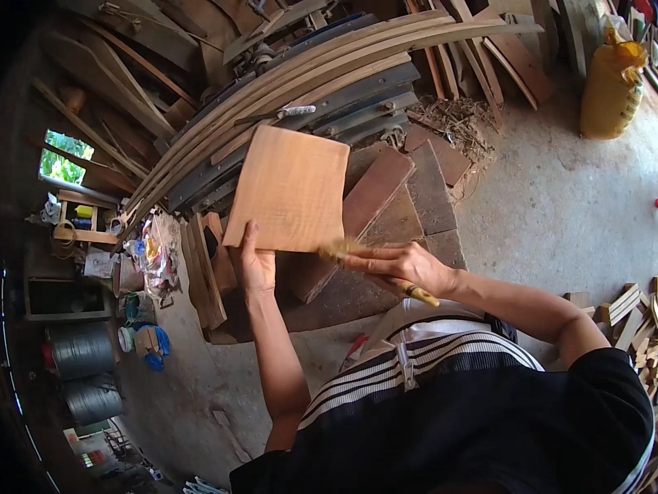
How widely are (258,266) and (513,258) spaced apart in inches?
49.45

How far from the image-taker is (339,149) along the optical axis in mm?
412

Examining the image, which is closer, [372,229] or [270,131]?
[270,131]

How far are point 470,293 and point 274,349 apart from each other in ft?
0.993

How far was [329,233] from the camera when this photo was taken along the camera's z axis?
450 mm

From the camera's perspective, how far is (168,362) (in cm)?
206.1

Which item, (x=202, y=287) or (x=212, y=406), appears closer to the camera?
(x=202, y=287)

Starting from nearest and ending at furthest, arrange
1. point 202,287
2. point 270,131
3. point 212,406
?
point 270,131
point 202,287
point 212,406

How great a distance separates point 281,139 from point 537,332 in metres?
0.480

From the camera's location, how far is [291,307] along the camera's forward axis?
22.27 inches

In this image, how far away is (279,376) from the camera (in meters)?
0.342

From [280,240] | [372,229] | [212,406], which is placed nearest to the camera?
[280,240]

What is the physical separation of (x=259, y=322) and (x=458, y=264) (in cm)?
38.4

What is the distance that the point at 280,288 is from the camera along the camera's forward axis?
1.863 feet

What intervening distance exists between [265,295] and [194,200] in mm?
708

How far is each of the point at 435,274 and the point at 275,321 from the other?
0.258 metres

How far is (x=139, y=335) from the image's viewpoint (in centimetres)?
192.7

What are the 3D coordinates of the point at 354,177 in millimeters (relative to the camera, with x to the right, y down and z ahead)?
(53, -150, 531)

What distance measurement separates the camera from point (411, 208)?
1.598ft

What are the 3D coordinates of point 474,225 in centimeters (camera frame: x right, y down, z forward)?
(74.6, -11.2, 114.6)

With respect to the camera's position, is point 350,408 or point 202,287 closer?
point 350,408

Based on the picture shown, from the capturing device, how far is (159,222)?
224.6cm

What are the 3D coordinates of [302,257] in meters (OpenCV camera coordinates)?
(-0.056, 0.022, 0.534)
